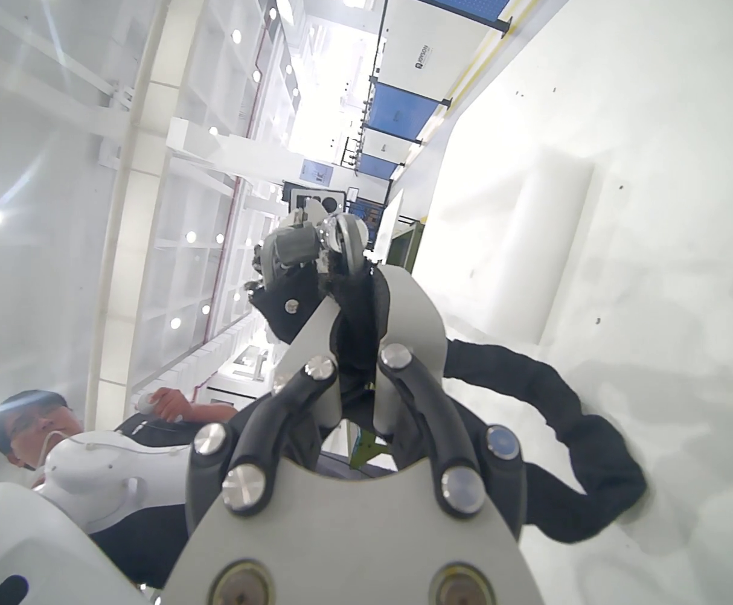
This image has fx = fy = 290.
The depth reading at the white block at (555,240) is 23 cm.
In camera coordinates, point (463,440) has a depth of 7 cm.
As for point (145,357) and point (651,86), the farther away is point (145,357).
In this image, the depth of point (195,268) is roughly 541 cm.
